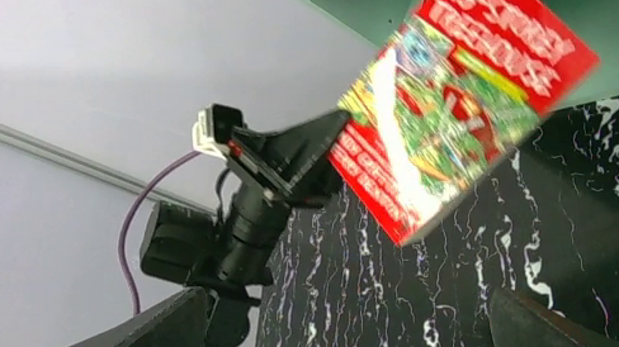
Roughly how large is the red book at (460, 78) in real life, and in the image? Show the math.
Real size ~ 19.4 cm
Edge pixels: (353, 189), (537, 0)
Size in pixels = sqrt((537 - 353)**2 + (189 - 0)**2) = 264 px
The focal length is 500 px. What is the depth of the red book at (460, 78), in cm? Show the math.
Depth = focal length * real size / size in pixels = 500 * 19.4 / 264 = 36.7 cm
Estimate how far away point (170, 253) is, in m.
0.461
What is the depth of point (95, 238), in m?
1.071
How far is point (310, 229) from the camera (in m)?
1.075
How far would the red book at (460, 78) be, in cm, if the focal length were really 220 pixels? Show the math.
Depth = focal length * real size / size in pixels = 220 * 19.4 / 264 = 16.2 cm
